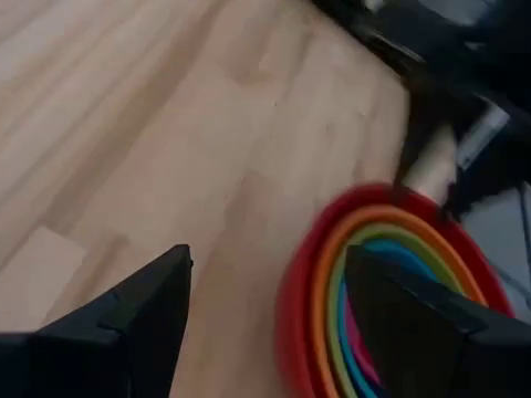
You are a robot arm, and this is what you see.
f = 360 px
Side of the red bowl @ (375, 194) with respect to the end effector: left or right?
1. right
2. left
1

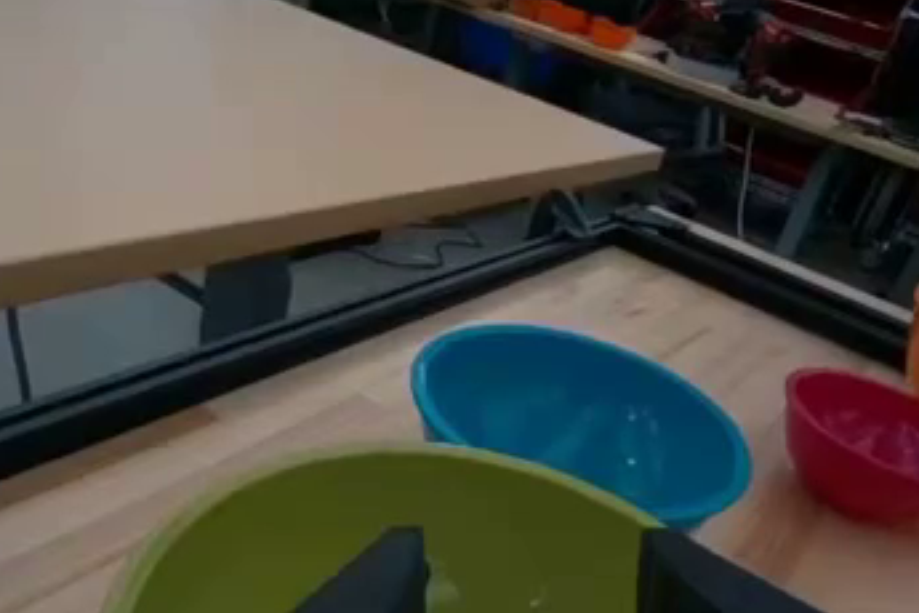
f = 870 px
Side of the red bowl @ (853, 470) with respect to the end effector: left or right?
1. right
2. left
1

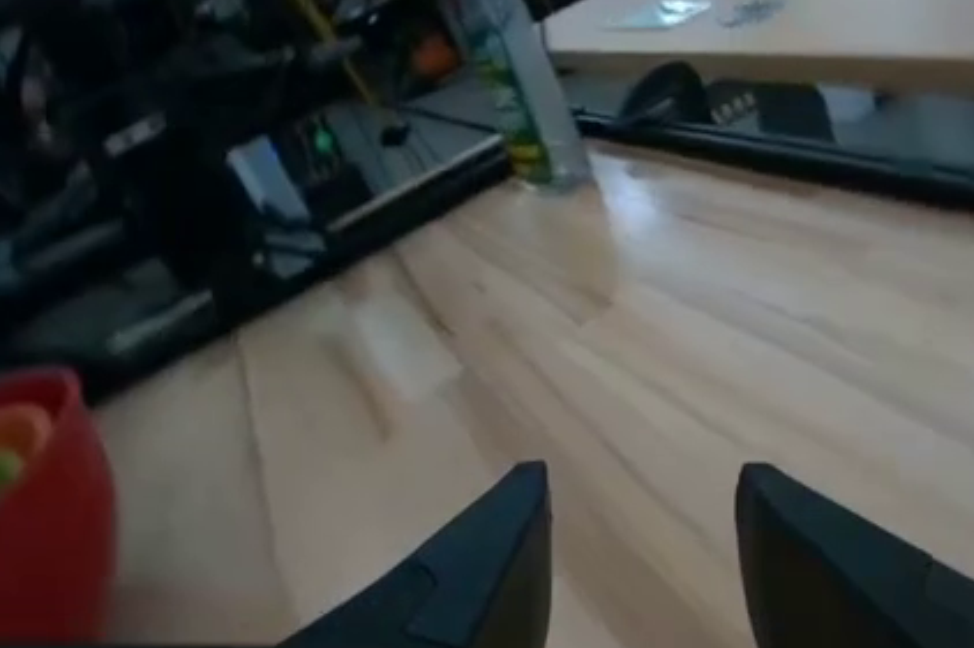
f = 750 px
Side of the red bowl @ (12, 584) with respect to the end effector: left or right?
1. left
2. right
1

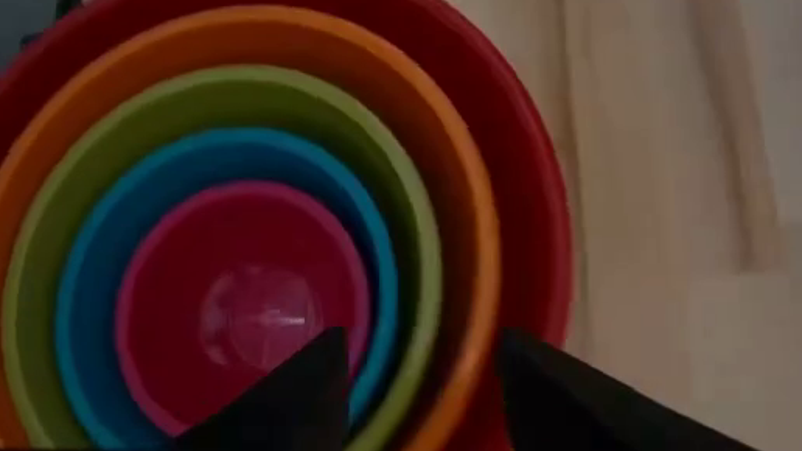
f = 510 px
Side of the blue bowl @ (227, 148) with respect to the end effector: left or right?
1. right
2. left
2

